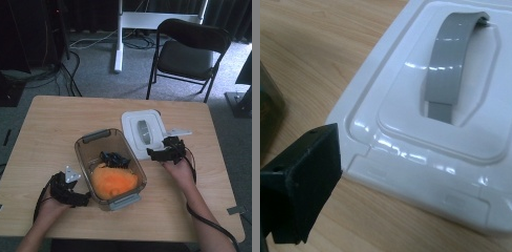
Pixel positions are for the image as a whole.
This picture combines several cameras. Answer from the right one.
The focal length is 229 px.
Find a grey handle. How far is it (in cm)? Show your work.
Position in the image: (453, 65)
Opposite edges: (431, 57), (463, 68)
Size in pixels = √((463 - 431)² + (68 - 57)²) = 34 px
Physical size ≈ 2.4 cm
Distance = focal length · physical size / size in pixels = 229 · 2.4 / 34 = 16.2 cm
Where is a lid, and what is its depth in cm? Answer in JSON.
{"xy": [461, 121], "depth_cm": 16.8}
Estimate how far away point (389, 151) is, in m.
0.160
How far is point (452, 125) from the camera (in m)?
0.166
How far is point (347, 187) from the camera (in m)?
0.158
